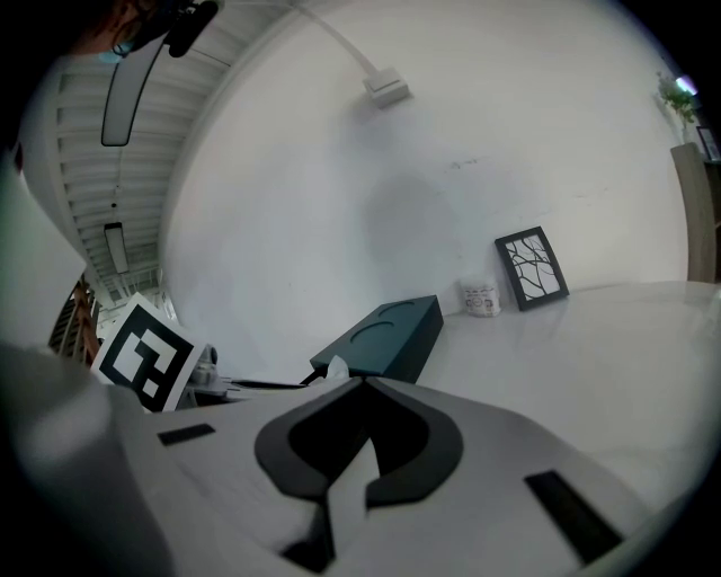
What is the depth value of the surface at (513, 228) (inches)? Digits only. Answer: 10.9
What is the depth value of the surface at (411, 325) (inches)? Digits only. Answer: 10.1
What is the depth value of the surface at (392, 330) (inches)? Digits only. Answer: 10.3
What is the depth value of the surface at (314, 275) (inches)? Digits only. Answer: 19.3
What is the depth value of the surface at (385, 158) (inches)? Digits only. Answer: 13.1
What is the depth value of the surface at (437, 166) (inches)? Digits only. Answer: 11.8
